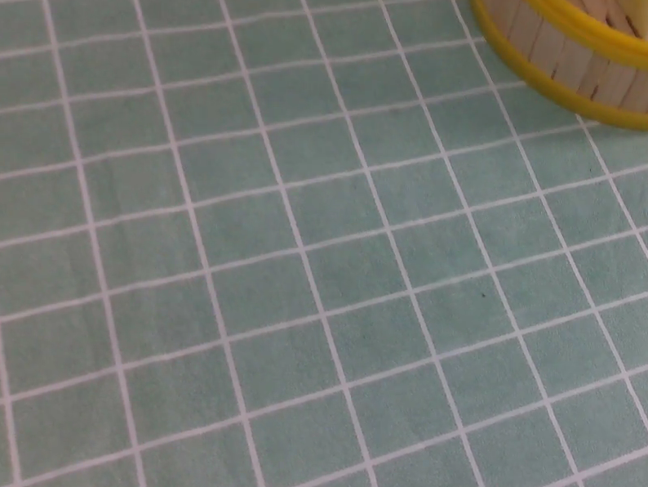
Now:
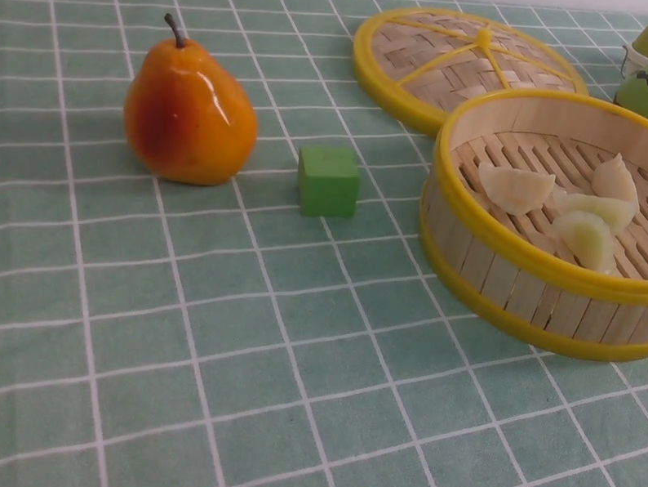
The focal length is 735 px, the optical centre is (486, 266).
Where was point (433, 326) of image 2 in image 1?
[483, 95]
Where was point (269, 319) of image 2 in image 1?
[326, 88]
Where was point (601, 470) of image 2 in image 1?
[636, 236]
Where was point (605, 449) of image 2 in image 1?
[642, 217]
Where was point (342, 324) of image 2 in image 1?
[395, 93]
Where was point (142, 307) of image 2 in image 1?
[208, 76]
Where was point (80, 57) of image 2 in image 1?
out of view
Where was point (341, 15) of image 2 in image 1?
out of view
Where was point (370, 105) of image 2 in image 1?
out of view
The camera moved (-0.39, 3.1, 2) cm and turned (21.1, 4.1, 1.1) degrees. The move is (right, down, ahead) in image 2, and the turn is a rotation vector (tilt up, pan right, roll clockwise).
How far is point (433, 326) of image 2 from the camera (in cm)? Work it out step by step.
In image 1: (483, 95)
Lens distortion: small
Without the rotation = (483, 95) rotated by (-21.1, -4.1, -1.1) degrees = (430, 370)
Parallax in y = 370 - 326 = 44 px
Pixels from centre = 370 - 266 = 104 px
Depth = (focal length * move down - pixels from centre * move ahead) / parallax = (735 * 3.1 - 104 * 2) / 44 = (2278.5 - 208) / 44 = 2070.5 / 44 = 47.1 cm
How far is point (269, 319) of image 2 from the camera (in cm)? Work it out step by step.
In image 1: (326, 88)
Lens distortion: small
Without the rotation = (326, 88) rotated by (-21.1, -4.1, -1.1) degrees = (272, 366)
Parallax in y = 366 - 319 = 47 px
Pixels from centre = 366 - 266 = 100 px
Depth = (focal length * move down - pixels from centre * move ahead) / parallax = (735 * 3.1 - 100 * 2) / 47 = (2278.5 - 200) / 47 = 2078.5 / 47 = 44.2 cm
